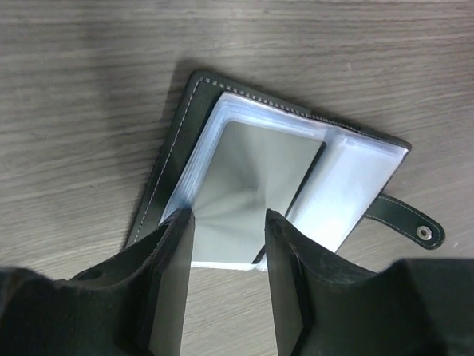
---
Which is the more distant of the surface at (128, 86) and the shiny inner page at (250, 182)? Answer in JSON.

{"result": "shiny inner page at (250, 182)"}

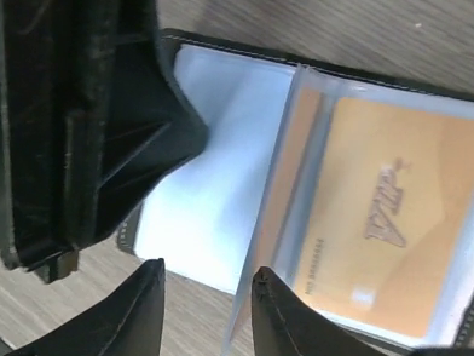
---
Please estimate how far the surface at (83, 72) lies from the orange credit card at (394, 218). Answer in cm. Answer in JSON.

{"result_cm": 12.5}

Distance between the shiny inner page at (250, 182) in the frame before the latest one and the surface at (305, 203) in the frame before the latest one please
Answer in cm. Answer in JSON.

{"result_cm": 3.9}

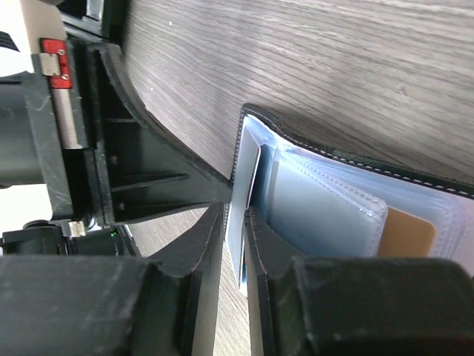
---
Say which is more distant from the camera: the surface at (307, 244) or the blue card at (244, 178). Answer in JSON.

{"result": "blue card at (244, 178)"}

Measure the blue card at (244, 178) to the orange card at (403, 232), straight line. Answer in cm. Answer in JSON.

{"result_cm": 9.4}

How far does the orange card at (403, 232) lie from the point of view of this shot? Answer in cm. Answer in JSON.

{"result_cm": 10.6}

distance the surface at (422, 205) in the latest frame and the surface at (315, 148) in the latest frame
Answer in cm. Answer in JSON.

{"result_cm": 4.7}

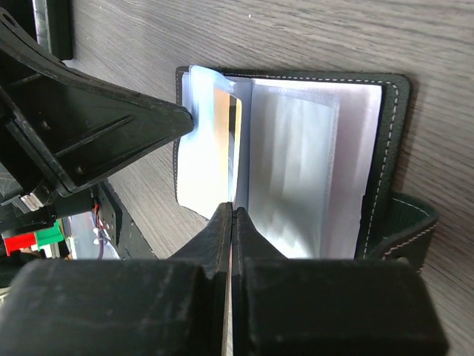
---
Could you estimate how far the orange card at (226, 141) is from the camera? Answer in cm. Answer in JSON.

{"result_cm": 16.3}

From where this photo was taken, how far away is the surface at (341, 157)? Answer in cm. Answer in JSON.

{"result_cm": 11.9}

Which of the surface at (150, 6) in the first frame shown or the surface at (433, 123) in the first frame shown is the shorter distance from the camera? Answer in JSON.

{"result": "surface at (150, 6) in the first frame shown"}

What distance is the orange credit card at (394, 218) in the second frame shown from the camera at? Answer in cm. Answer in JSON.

{"result_cm": 18.0}

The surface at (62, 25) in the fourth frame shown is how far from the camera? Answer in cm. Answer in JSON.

{"result_cm": 38.3}

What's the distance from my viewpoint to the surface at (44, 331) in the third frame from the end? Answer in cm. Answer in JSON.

{"result_cm": 25.5}

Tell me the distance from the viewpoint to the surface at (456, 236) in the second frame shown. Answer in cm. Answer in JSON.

{"result_cm": 17.5}

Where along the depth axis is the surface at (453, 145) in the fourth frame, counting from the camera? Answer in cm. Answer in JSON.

{"result_cm": 9.0}

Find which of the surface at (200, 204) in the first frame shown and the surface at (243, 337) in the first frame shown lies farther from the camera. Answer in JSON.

{"result": "surface at (243, 337) in the first frame shown"}

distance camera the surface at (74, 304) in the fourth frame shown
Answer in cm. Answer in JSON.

{"result_cm": 3.1}

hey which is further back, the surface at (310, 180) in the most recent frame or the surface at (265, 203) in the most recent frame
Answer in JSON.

{"result": "surface at (265, 203) in the most recent frame"}

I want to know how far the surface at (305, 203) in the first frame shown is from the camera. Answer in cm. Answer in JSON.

{"result_cm": 17.3}

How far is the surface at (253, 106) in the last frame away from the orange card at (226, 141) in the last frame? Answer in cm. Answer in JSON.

{"result_cm": 2.5}

